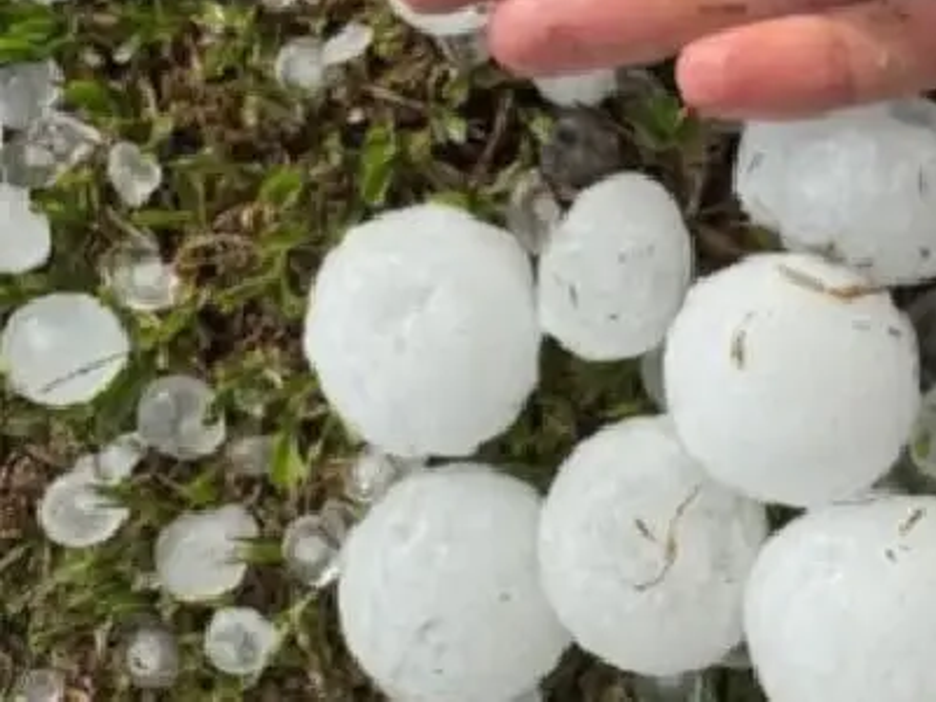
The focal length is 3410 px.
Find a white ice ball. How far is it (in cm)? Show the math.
Location: (792, 380)
Edge pixels: (682, 307), (899, 450)
Apparent size = sqrt((899 - 682)**2 + (450 - 307)**2) = 260 px
Real size ~ 4.3 cm
Distance = focal length * real size / apparent size = 3410 * 4.3 / 260 = 56.4 cm
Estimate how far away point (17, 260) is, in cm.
63.8
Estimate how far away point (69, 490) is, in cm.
63.5
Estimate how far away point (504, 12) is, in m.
0.591
